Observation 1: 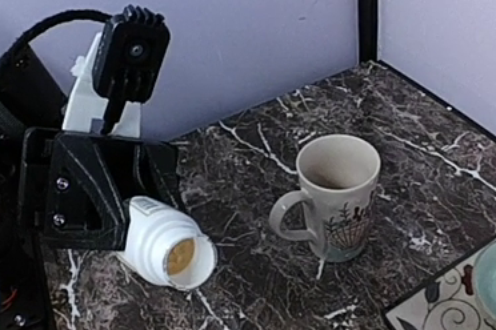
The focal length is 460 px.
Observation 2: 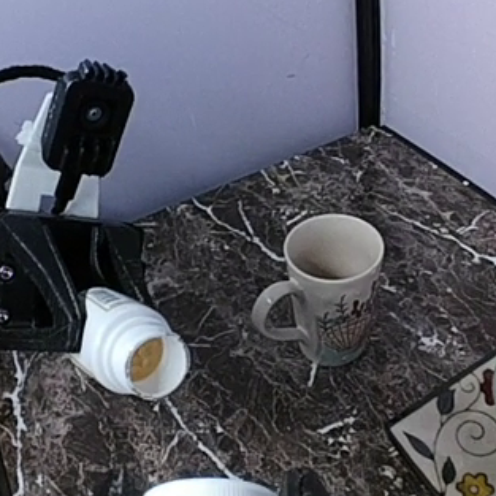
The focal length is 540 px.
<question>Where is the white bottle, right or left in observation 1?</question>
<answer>Left</answer>
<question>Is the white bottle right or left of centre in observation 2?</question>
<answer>Left</answer>
